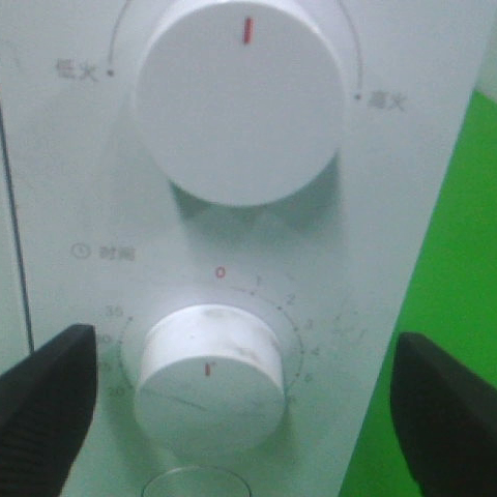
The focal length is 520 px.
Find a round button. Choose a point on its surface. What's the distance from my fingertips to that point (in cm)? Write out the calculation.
Where the fingertips would meet: at (251, 364), depth ≈ 12.0 cm
Round button: at (242, 93), depth ≈ 8.6 cm
Ahead = object depth - fingertip depth = 8.6 - 12.0 = -3.4 cm
Right of the fingertips ≈ -0.2 cm
Down from the fingertips ≈ -5.4 cm
Distance = √(ahead² + right² + down²) = √((-3.4)² + (-0.2)² + (-5.4)²) = 6.4 cm
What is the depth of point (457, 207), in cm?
46.0
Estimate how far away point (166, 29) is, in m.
0.08
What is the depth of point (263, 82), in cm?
8.6
